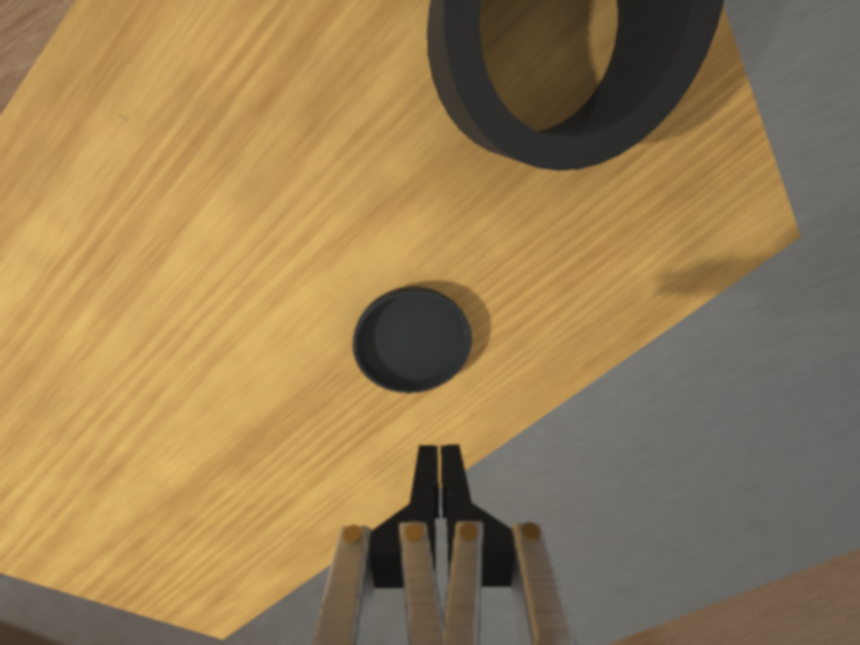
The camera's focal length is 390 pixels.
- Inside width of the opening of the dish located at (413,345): 0.07 meters
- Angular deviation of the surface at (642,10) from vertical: 0°
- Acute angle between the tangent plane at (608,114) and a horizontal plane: 90°
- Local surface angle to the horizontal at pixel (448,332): 0°
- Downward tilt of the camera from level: 61°
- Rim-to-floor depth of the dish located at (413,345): 0.01 meters
